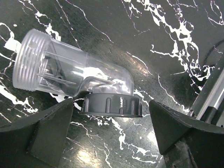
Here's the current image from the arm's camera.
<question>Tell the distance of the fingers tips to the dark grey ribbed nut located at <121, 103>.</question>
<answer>26 mm</answer>
